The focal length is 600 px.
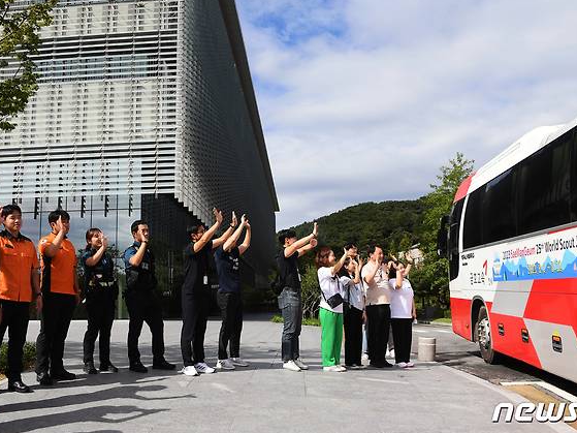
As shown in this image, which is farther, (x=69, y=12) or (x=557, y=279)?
(x=69, y=12)

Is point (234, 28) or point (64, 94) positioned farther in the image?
point (234, 28)

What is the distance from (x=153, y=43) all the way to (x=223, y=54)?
11.3 metres

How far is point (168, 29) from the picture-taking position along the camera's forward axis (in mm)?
26247

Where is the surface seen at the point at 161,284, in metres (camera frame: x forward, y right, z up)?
(27.20, -5.76, -3.09)

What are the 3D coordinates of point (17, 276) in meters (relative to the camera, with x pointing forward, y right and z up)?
(6.20, -2.80, -0.62)

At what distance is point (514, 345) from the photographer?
26.8ft

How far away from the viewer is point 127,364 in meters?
8.74

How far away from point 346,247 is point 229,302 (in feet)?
5.79

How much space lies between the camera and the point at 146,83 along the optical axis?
25898mm

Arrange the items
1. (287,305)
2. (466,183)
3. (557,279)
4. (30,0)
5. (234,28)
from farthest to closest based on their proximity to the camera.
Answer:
1. (234,28)
2. (30,0)
3. (466,183)
4. (287,305)
5. (557,279)

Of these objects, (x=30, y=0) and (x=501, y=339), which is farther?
(x=30, y=0)

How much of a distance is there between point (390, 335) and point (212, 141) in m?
21.5

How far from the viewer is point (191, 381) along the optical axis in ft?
22.6

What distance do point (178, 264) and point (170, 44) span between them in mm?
10616

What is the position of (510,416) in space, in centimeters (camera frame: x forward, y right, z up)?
(537, 200, -180)

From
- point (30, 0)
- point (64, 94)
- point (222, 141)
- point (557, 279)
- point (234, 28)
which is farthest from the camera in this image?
point (234, 28)

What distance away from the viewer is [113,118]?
84.9ft

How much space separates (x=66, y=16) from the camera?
2679 cm

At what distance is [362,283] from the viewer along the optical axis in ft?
29.4

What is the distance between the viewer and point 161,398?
5.94 m

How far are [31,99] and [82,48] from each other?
320 cm

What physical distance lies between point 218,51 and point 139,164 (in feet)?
39.5
